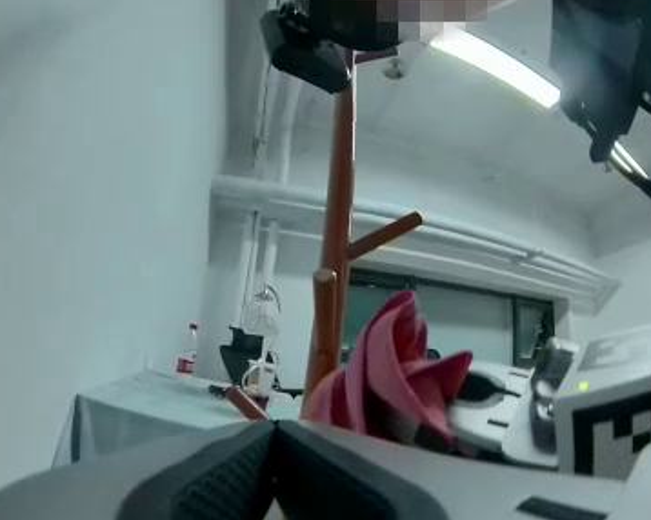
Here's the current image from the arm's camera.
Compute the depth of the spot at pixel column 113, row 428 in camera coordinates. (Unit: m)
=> About 0.41m
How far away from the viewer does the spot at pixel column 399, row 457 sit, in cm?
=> About 7cm
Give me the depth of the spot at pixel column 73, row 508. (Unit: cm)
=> About 3cm
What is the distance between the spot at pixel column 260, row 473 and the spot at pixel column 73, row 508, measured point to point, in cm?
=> About 7cm
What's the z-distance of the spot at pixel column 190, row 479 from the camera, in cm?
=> About 5cm
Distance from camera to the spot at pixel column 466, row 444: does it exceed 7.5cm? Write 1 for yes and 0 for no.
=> 1
